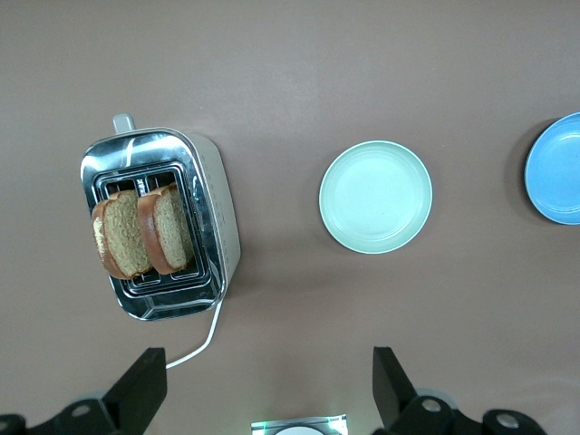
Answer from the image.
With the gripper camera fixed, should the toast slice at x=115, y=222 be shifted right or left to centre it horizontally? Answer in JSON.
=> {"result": "right"}
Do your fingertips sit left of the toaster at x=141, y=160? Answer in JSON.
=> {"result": false}
